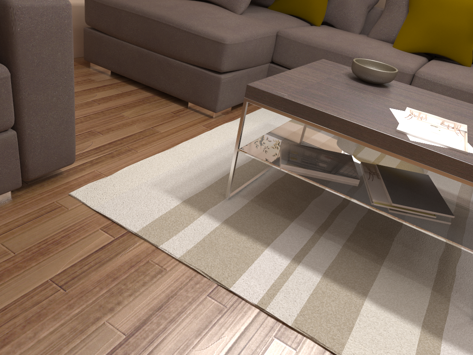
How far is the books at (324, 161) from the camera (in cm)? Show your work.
Opposite edges: (280, 155), (357, 171)
Real size ≈ 34.6 cm
Size in the image = √((357 - 280)² + (171 - 155)²) = 79 px
Focal length ≈ 410 px
Depth = focal length × real size / size in the image = 410 × 34.6 / 79 = 179.6 cm
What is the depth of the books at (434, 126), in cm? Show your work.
Opposite edges: (392, 112), (467, 135)
Real size ≈ 29.6 cm
Size in the image = √((467 - 392)² + (135 - 112)²) = 78 px
Depth = focal length × real size / size in the image = 410 × 29.6 / 78 = 155.6 cm
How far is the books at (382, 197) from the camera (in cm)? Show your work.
Opposite edges: (363, 162), (431, 217)
Real size ≈ 36.9 cm
Size in the image = √((431 - 363)² + (217 - 162)²) = 87 px
Depth = focal length × real size / size in the image = 410 × 36.9 / 87 = 173.9 cm
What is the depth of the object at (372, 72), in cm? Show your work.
Opposite edges: (351, 66), (395, 76)
Real size ≈ 22.4 cm
Size in the image = √((395 - 351)² + (76 - 66)²) = 45 px
Depth = focal length × real size / size in the image = 410 × 22.4 / 45 = 204.1 cm
